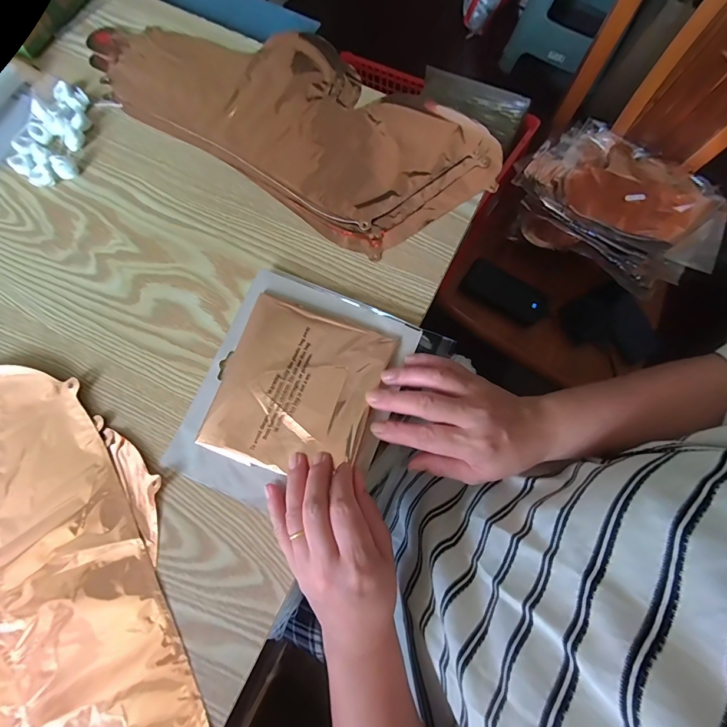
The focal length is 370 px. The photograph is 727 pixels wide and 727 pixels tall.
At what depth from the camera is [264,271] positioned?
35.4 cm

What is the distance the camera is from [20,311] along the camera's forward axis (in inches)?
13.66

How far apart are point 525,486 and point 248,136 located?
0.447 meters

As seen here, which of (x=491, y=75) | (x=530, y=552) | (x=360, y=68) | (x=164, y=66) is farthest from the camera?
(x=491, y=75)

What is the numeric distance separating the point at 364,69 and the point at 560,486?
913 mm

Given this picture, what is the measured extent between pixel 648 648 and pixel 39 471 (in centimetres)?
42.3

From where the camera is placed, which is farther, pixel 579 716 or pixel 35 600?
pixel 35 600

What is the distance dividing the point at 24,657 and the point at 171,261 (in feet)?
1.100

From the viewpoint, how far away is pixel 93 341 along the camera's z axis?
0.342m

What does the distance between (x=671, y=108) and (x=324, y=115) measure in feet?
2.234

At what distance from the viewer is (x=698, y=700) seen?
0.478ft

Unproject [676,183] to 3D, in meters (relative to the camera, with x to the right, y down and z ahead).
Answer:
(0.580, -0.333, 0.685)

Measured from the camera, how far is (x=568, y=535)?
0.753 ft

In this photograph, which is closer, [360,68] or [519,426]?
[519,426]

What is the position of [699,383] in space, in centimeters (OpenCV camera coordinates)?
(27.0, 1.6, 29.8)

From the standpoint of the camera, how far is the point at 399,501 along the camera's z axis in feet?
1.337

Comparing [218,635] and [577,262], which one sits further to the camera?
[577,262]

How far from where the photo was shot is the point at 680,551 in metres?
0.182

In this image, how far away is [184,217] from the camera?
0.380 m

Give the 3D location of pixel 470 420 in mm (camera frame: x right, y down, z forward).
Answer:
(81, 43, 279)

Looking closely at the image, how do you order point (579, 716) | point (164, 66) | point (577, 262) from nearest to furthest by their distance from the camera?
point (579, 716)
point (164, 66)
point (577, 262)

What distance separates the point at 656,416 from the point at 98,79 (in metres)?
0.665

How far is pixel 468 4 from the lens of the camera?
1611mm
